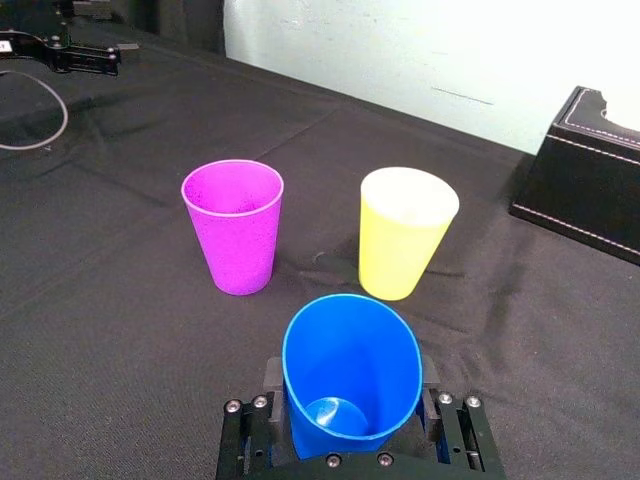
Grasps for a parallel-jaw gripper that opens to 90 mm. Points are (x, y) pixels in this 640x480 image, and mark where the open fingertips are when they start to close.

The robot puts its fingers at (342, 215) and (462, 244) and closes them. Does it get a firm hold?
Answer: Yes

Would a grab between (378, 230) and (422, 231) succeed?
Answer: No

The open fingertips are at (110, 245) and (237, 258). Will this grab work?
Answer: No

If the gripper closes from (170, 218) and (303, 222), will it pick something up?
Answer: Yes

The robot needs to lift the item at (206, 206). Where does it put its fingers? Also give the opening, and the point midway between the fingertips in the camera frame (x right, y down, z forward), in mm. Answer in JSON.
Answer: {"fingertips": [[172, 226], [298, 215]], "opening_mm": 84, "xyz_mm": [-59, -17, 267]}

